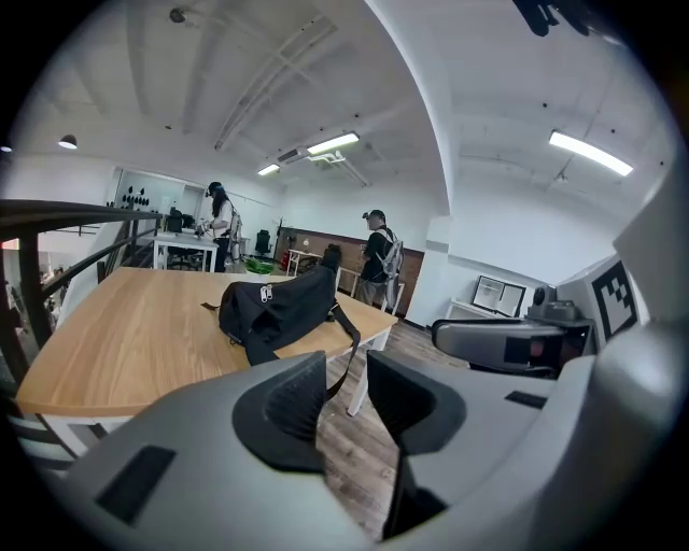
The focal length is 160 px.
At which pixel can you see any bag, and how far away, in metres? (276, 309), 0.34 m
